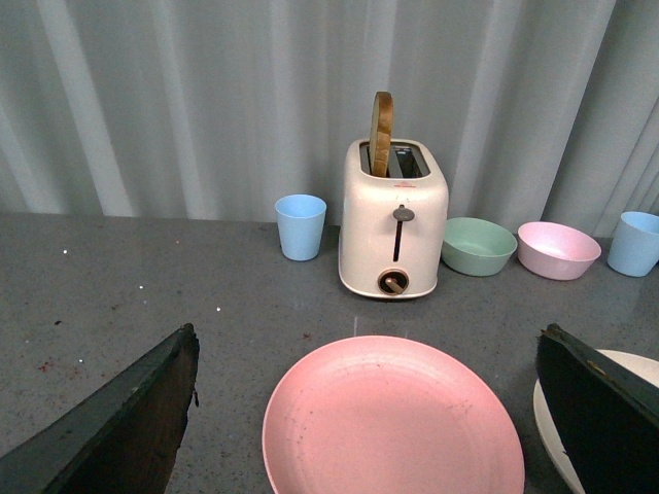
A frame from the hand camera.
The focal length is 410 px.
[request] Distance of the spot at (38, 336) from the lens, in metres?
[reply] ~0.491 m
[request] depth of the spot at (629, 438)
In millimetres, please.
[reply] ~73 mm
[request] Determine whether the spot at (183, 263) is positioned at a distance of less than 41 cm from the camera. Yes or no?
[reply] no
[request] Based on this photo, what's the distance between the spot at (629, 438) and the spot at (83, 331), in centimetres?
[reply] ~55.9 cm
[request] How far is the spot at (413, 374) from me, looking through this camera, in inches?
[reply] ~17.9 in
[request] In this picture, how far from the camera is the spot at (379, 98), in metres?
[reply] ~0.539 m
